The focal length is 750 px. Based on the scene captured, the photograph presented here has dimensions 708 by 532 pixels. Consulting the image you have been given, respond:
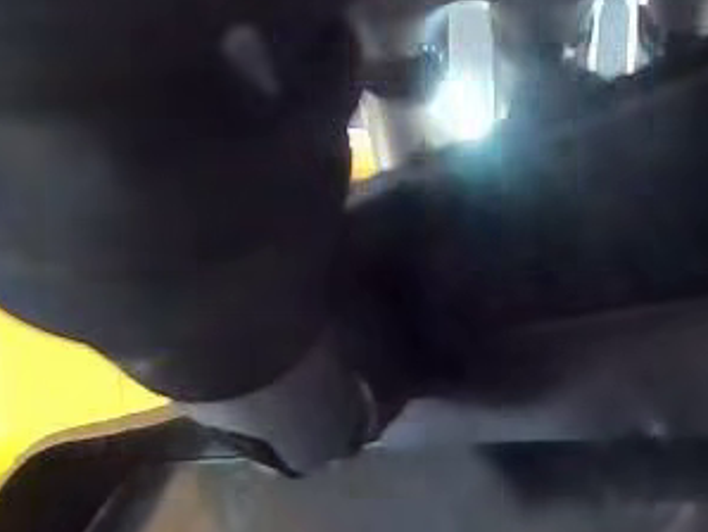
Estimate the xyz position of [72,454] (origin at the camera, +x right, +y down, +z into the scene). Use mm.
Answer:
(-61, 42, 170)

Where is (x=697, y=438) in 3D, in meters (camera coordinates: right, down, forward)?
(0.037, 0.018, 0.075)

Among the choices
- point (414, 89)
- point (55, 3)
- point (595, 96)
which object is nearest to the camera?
point (55, 3)

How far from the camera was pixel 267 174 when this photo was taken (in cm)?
6.9

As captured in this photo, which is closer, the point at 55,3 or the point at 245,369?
the point at 55,3

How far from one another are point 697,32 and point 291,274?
0.306 ft

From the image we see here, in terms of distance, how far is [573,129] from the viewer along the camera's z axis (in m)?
0.079

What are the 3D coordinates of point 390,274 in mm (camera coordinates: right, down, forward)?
(5, 1, 98)

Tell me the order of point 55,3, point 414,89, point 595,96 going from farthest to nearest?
point 414,89 > point 595,96 > point 55,3

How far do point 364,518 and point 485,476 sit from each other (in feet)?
0.075

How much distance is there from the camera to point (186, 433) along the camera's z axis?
152mm

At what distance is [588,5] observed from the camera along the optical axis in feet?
0.420

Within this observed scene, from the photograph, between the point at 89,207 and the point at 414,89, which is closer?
the point at 89,207

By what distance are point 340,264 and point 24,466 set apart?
0.374 feet

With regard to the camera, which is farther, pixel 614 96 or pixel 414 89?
pixel 414 89

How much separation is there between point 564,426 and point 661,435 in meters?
0.012

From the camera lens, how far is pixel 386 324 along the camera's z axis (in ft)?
0.327

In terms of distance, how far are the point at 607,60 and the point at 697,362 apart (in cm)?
6.4

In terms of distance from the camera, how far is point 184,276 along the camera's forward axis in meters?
0.071

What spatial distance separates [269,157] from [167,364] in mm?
24

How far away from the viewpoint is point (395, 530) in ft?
0.330

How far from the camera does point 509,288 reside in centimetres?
9.2

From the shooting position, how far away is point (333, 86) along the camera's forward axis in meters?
0.072
